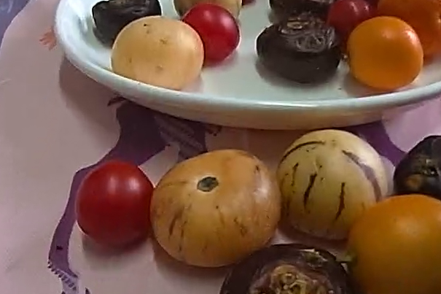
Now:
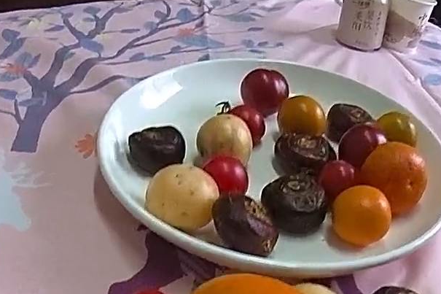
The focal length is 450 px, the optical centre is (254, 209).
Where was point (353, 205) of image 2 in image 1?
[372, 38]
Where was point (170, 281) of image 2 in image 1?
[149, 157]
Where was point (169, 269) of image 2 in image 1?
[147, 143]
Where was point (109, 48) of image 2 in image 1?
out of view
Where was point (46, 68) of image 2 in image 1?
out of view
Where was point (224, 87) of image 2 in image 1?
out of view
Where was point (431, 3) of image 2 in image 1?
out of view
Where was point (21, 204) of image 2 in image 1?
out of view
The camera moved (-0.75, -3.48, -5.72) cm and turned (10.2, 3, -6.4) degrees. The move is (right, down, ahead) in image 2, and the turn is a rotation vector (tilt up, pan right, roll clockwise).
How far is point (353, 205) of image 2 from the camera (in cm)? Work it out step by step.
In image 1: (372, 38)
Lens distortion: too large to triangulate
Depth by eye ≈ 25.9 cm
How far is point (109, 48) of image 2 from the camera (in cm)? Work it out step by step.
In image 1: out of view, so can't triangulate
Depth by eye ≈ 50.3 cm
